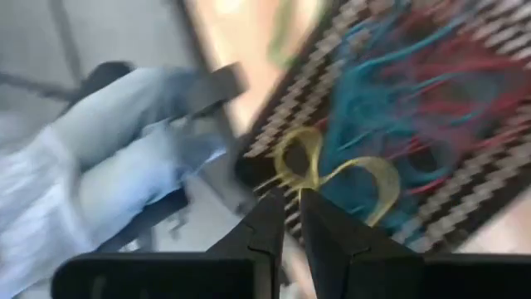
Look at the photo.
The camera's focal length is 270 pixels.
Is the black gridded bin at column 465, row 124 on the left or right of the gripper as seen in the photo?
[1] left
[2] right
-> 2
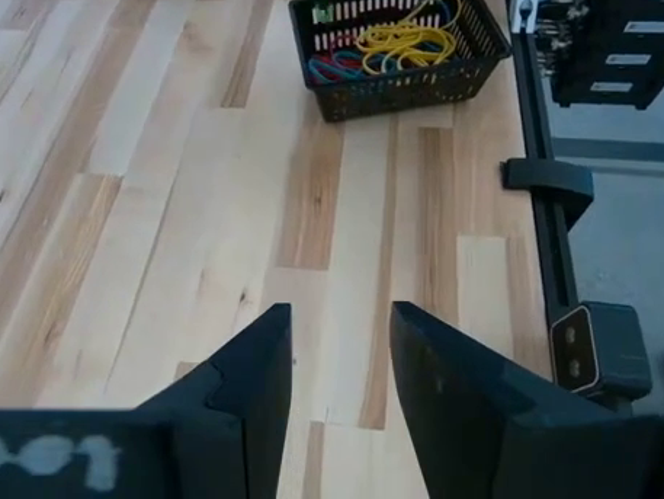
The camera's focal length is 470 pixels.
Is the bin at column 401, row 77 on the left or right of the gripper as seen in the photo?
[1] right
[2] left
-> 1
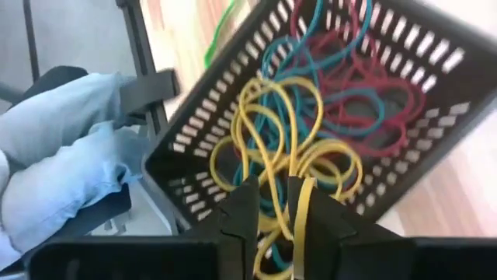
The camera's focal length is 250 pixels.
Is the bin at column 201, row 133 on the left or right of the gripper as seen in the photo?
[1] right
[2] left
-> 2
